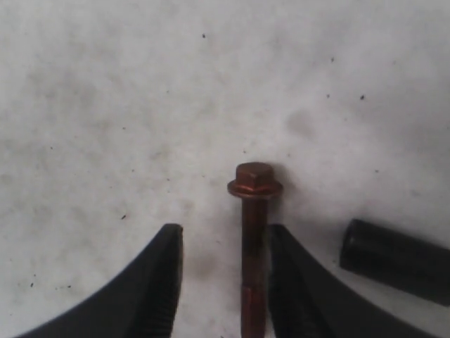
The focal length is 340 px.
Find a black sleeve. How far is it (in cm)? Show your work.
Pixel: (394, 263)
Edge pixels: (391, 286), (409, 235)
Apparent size = √((409 - 391)² + (286 - 235)²) = 54 px
Actual size ≈ 1.8 cm
Distance from the camera = focal length × actual size / apparent size = 340 × 1.8 / 54 = 11.3 cm
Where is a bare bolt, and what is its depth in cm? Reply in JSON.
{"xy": [253, 240], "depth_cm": 12.9}
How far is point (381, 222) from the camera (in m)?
0.12
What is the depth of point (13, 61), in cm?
17.0
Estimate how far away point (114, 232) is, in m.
0.16
